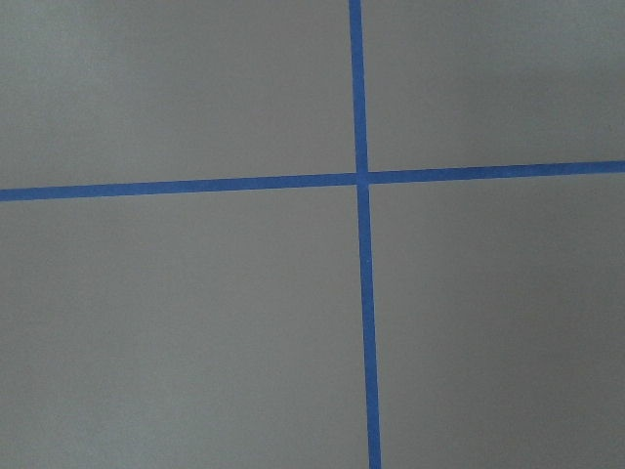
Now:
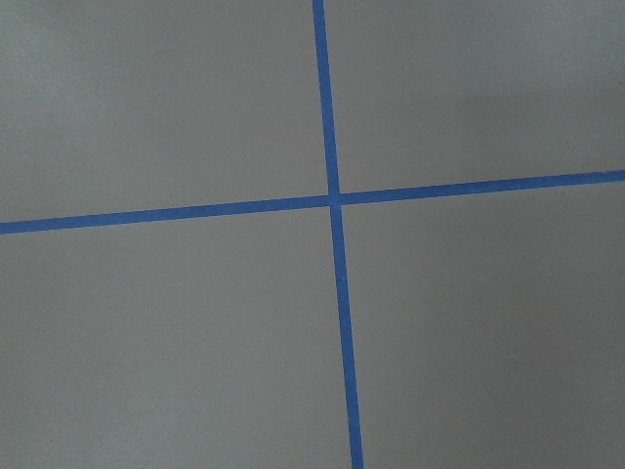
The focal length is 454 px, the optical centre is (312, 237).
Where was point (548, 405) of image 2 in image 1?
[574, 400]
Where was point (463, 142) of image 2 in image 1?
[501, 122]
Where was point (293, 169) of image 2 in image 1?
[320, 144]
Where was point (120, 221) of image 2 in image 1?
[136, 191]
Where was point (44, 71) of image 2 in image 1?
[59, 29]
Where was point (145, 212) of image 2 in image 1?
[163, 183]
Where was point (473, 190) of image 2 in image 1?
[508, 173]
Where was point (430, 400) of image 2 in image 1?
[452, 390]
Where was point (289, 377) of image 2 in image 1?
[307, 361]
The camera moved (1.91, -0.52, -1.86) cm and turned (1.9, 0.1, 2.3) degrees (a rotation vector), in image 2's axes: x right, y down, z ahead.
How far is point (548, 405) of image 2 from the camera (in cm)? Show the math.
Same point in image 1: (574, 400)
Lens distortion: small
Corrected for the turn = (574, 400) rotated by (-1.9, -0.1, -2.3) degrees = (583, 406)
Disparity in x = 583 − 548 = 35 px
Pixels from centre = 583 − 312 = 271 px
Depth = (focal length × move right − pixels from centre × move ahead) / disparity = (454 × 1.91 − 271 × (-1.86)) / 35 = (867.14 − (-504.06)) / 35 = 1371.2 / 35 = 39.2 cm
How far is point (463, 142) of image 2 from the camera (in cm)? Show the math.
Same point in image 1: (501, 122)
Lens distortion: small
Corrected for the turn = (501, 122) rotated by (-1.9, -0.1, -2.3) degrees = (494, 131)
Disparity in x = 494 − 463 = 31 px
Pixels from centre = 494 − 312 = 182 px
Depth = (focal length × move right − pixels from centre × move ahead) / disparity = (454 × 1.91 − 182 × (-1.86)) / 31 = (867.14 − (-338.52)) / 31 = 1205.66 / 31 = 38.9 cm
